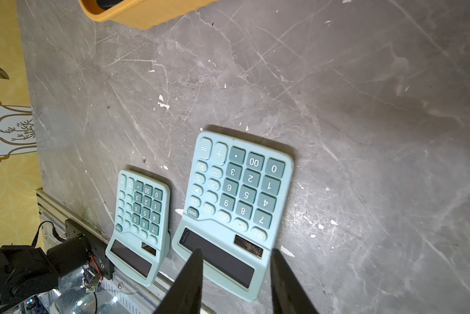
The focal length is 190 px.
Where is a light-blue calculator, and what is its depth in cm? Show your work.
Pixel: (241, 173)
Edge pixels: (213, 281), (248, 141)
Size in the image = sqrt((248 - 213)**2 + (281 - 141)**2) = 144 px
Physical size ~ 14.9 cm
Distance from the camera = focal length * physical size / size in the image = 190 * 14.9 / 144 = 19.7 cm
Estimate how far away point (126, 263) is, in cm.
30.8
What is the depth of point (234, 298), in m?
0.259
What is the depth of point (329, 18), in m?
0.164
